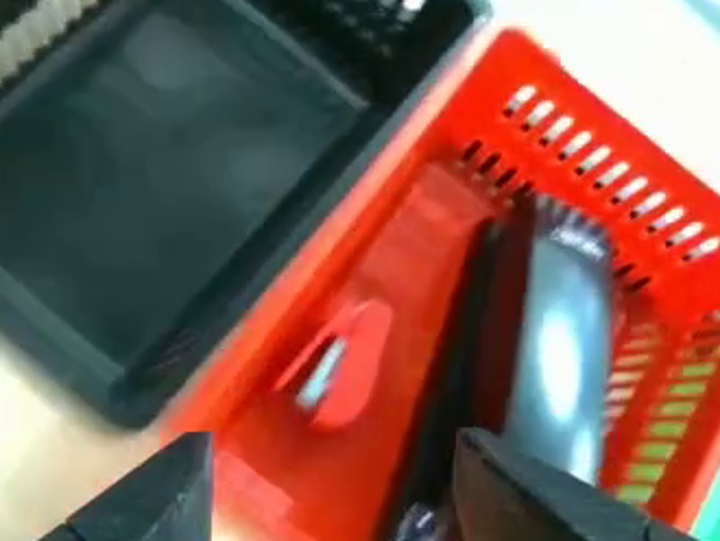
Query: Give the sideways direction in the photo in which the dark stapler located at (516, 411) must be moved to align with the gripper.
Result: Left.
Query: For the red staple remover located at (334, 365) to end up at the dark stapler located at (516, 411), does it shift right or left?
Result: Right.
